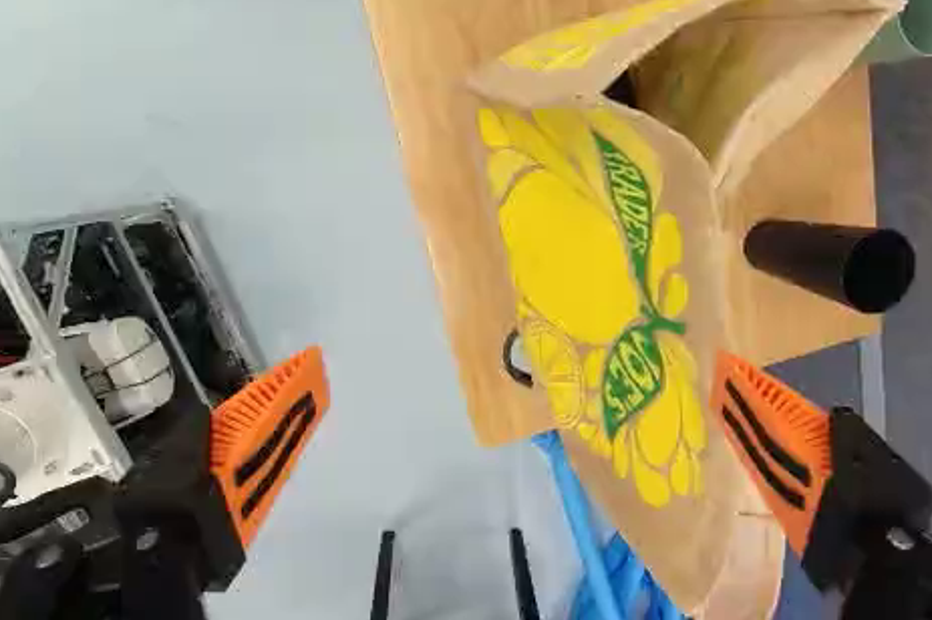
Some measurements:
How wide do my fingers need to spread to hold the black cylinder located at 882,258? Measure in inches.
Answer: 3.0 inches
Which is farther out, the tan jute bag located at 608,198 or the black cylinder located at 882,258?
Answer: the black cylinder
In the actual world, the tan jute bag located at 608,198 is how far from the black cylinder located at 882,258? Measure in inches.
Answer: 13.7 inches
